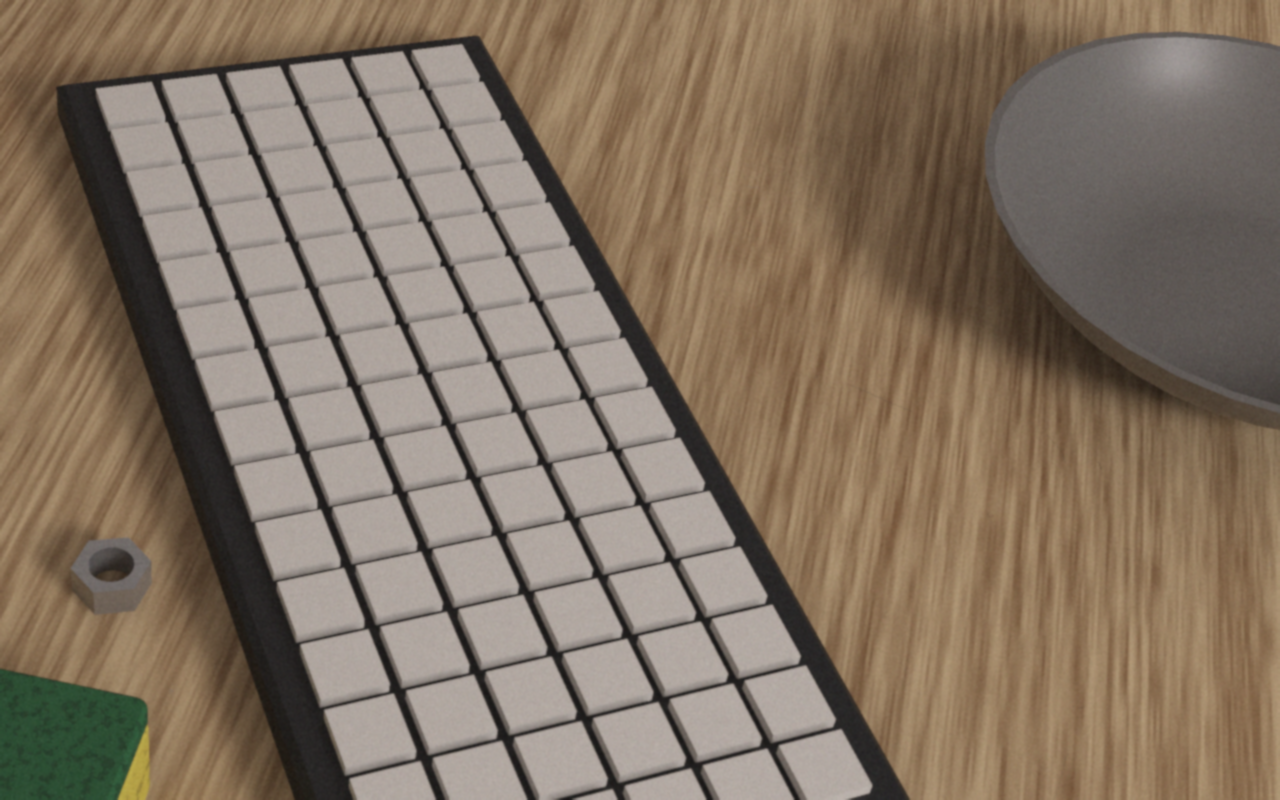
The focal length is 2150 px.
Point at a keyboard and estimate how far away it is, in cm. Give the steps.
Location: (445, 448)
Edges: (205, 539), (671, 378)
Size in pixels = √((671 - 205)² + (539 - 378)²) = 493 px
Real size ≈ 13.1 cm
Depth = focal length · real size / size in pixels = 2150 · 13.1 / 493 = 57.1 cm
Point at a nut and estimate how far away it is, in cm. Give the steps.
Location: (111, 560)
Edges: (71, 579), (151, 572)
Size in pixels = √((151 - 71)² + (579 - 572)²) = 80 px
Real size ≈ 1.8 cm
Depth = focal length · real size / size in pixels = 2150 · 1.8 / 80 = 48.4 cm
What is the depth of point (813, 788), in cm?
48.0
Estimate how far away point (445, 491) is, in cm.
52.6
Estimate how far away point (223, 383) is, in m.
0.541
